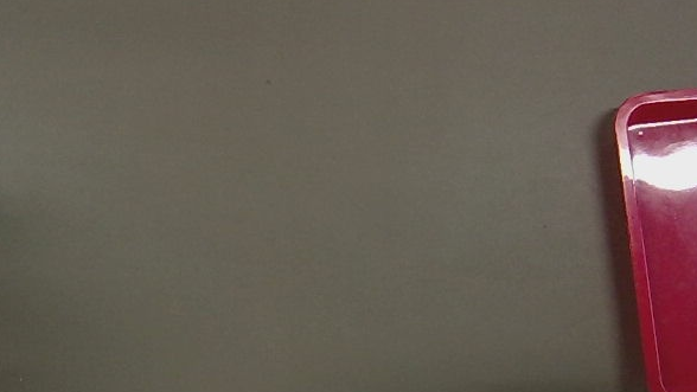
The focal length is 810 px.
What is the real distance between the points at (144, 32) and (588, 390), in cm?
60.5
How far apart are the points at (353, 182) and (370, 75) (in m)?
0.120
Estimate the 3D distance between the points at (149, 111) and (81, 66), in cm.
9.0
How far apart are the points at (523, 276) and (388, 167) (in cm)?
18.2
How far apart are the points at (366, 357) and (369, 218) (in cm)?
14.6
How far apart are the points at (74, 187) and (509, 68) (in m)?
0.487
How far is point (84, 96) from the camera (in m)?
0.877
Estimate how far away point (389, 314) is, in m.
0.850
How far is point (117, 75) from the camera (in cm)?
88.0
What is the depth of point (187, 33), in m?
0.884
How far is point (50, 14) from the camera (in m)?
0.885
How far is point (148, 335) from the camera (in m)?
0.849
